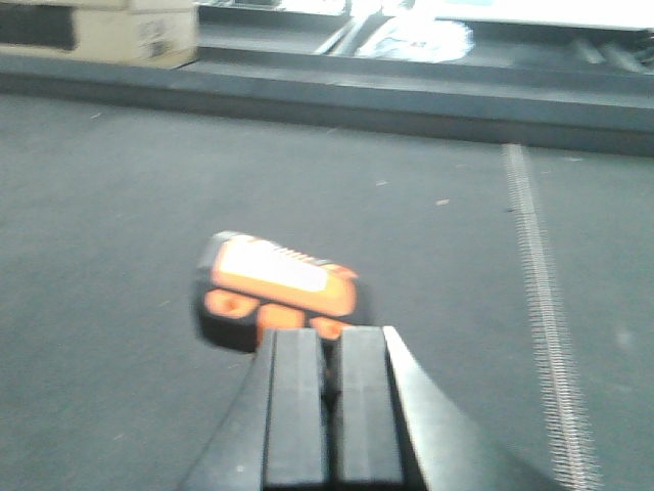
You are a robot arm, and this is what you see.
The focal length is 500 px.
the spot at pixel (33, 266) depth = 57 centimeters
the spot at pixel (449, 408) depth = 9 centimeters
the spot at pixel (557, 164) depth = 78 centimeters
the spot at pixel (341, 108) depth = 88 centimeters
